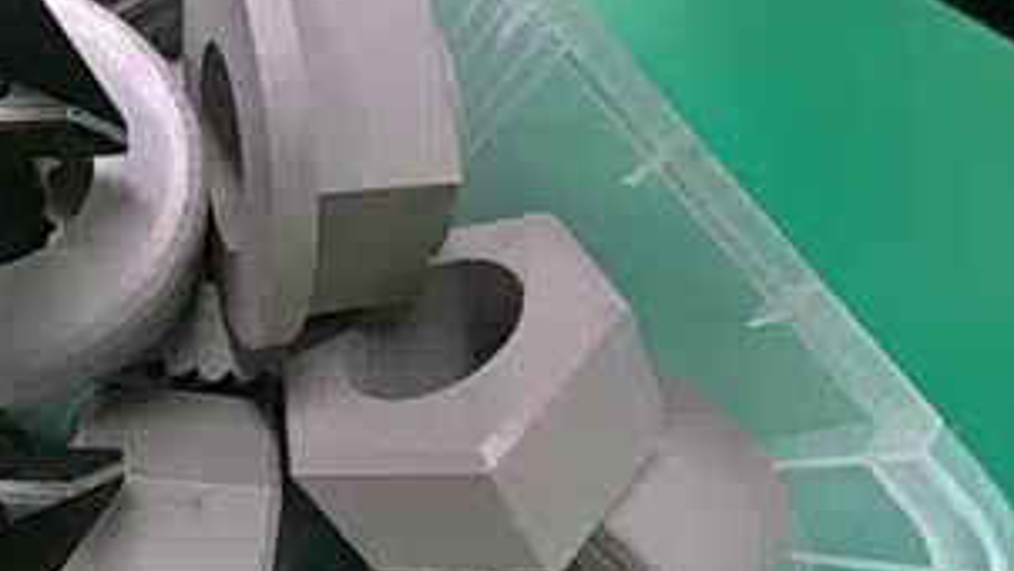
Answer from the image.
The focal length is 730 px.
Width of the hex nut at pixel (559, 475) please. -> roughly 3.5 in
